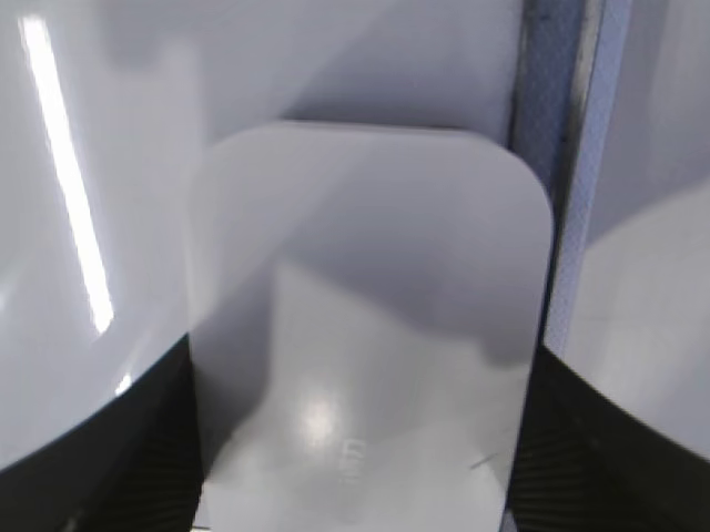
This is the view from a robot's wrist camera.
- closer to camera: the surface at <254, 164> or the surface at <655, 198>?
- The surface at <254, 164>.
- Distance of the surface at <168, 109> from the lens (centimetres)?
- 11.0 centimetres.
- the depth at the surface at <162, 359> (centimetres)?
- 10.0 centimetres.
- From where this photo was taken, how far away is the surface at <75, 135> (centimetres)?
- 11.4 centimetres.
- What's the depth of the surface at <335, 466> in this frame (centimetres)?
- 10.2 centimetres.
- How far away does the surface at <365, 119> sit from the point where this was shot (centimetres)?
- 10.7 centimetres.
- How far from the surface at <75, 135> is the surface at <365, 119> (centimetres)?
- 6.0 centimetres.
